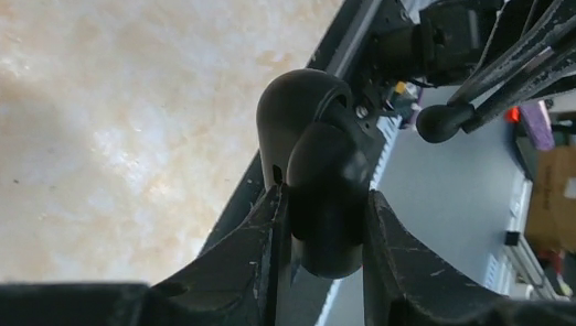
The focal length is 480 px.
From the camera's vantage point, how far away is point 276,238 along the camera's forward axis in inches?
4.30

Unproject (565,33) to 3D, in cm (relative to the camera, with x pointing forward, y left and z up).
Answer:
(16.7, -10.3, 4.8)

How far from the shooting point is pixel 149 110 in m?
0.358

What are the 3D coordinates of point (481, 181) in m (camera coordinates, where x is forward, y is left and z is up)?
(0.784, -0.328, -0.031)

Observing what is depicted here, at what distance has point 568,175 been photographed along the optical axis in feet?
9.577

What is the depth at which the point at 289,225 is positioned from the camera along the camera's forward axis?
13.5 centimetres

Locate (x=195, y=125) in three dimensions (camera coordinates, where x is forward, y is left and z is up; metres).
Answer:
(0.387, 0.073, 0.031)

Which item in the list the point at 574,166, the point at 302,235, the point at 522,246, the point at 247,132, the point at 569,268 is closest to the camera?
the point at 302,235

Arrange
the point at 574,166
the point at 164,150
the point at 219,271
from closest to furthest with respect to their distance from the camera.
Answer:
the point at 219,271 < the point at 164,150 < the point at 574,166

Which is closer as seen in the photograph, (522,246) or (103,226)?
(103,226)

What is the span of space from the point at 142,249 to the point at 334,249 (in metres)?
0.247

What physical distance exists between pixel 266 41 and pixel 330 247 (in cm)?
34.2

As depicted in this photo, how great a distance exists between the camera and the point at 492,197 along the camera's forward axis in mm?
812

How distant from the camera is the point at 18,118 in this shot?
0.972ft

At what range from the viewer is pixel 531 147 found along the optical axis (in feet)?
3.189

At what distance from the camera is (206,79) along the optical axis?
39.5cm

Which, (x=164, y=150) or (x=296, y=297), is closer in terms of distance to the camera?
(x=164, y=150)

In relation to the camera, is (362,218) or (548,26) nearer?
(362,218)

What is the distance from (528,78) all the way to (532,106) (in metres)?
0.843

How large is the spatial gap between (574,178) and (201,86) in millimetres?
3146

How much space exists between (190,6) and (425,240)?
16.94 inches

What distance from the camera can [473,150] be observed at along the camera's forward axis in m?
0.765

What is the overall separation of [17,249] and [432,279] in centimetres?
28.1
